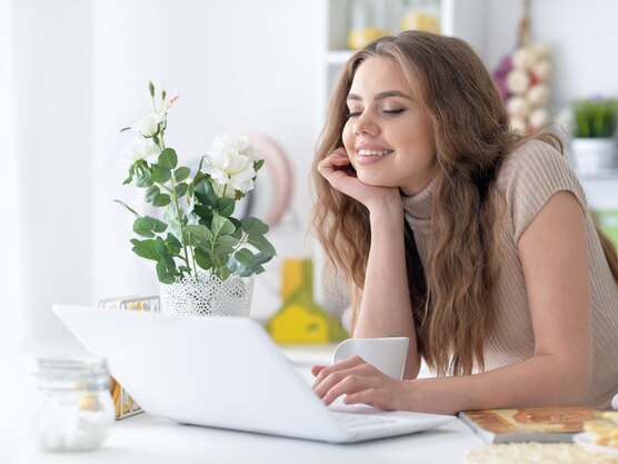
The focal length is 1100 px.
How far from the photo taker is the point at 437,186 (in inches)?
70.4

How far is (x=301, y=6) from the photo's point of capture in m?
3.89

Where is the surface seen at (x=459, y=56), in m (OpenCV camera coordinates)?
(0.25, -0.29, 1.81)

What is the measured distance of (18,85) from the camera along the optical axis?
11.2 feet

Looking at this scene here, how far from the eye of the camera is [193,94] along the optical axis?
12.8 feet

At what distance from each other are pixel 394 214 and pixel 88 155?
2.18 metres

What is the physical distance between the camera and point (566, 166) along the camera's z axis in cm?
172

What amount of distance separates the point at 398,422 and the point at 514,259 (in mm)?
549

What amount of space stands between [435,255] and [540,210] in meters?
0.19

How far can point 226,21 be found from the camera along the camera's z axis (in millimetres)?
3924

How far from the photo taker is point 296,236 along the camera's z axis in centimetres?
383

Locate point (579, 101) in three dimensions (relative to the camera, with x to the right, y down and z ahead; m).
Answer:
(0.86, -0.42, 3.52)

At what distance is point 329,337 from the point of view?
3627 millimetres

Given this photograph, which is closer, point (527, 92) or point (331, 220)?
point (331, 220)

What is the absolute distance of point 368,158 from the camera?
1815 millimetres

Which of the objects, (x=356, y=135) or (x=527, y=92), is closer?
(x=356, y=135)

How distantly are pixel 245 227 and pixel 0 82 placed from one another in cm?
216

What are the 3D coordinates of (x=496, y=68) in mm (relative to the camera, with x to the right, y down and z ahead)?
(627, -547, 3687)

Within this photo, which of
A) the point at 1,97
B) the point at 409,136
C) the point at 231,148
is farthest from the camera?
the point at 1,97

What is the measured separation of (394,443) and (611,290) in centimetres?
79

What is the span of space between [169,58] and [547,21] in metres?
1.31

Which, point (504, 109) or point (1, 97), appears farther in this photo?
point (1, 97)

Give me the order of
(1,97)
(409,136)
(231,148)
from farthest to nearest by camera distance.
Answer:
(1,97) → (409,136) → (231,148)
